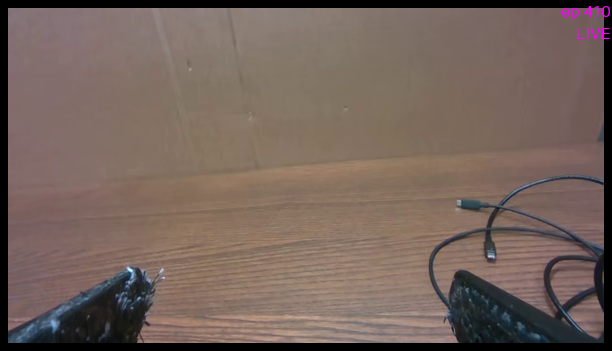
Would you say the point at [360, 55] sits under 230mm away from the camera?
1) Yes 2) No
2)
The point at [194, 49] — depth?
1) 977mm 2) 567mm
2)
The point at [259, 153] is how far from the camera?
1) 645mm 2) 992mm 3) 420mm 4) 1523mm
1)
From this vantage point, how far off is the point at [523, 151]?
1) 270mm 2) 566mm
2)
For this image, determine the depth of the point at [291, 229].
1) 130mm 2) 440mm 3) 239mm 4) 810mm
2)
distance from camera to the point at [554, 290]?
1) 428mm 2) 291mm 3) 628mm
2)
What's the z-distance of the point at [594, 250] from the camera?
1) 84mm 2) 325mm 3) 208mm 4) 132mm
2)
